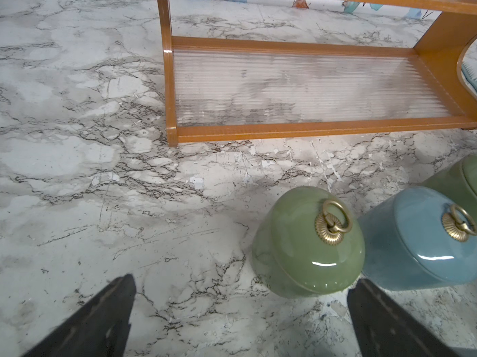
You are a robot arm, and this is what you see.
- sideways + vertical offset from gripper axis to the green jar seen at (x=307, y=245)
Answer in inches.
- It's 1.8 inches right and 1.3 inches down in the gripper's frame.
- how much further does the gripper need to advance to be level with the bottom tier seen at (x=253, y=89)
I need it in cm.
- About 29.4 centimetres, forward only.
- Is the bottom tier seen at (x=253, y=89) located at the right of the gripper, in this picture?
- yes
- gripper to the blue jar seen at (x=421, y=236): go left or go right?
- Right, I think.
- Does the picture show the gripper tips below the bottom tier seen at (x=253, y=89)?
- Yes.
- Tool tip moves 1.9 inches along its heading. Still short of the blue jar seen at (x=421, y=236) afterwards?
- yes
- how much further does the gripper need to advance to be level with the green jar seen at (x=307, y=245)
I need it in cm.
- Around 5.2 centimetres forward.
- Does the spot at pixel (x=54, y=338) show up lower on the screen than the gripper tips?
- Yes.
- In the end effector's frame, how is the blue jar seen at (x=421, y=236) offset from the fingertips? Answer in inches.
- The hand-frame displacement from the fingertips to the blue jar seen at (x=421, y=236) is 5.6 inches right, 1.7 inches down and 2.8 inches forward.
